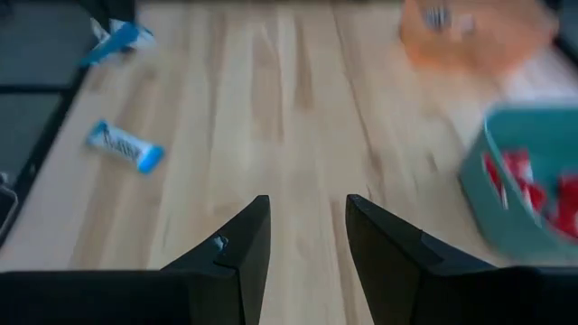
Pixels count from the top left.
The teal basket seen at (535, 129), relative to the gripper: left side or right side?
right

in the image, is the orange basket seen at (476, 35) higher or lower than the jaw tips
higher

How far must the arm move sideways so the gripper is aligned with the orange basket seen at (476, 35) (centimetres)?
right: 24.1 cm

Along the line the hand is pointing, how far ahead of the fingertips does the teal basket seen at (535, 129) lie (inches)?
8.0 in

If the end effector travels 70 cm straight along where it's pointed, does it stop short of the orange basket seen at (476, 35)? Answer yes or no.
no

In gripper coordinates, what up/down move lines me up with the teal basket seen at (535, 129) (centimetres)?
down: 2.2 cm

